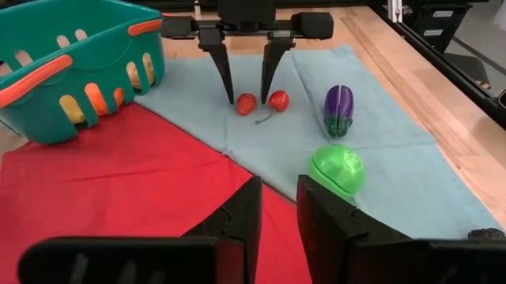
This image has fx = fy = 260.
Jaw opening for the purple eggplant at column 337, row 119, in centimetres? 3.1 centimetres
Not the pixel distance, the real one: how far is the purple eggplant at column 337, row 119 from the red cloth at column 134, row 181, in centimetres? 21.6 centimetres
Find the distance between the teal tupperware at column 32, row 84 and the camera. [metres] 0.215 metres
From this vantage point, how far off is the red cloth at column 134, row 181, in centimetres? 24.2 centimetres
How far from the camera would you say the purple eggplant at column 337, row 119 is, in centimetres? 27.8 centimetres
